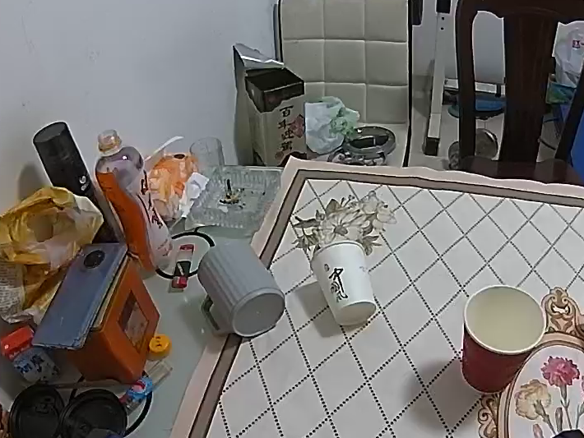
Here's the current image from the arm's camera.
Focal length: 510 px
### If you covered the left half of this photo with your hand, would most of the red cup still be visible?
yes

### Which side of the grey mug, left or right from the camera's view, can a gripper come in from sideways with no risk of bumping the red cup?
left

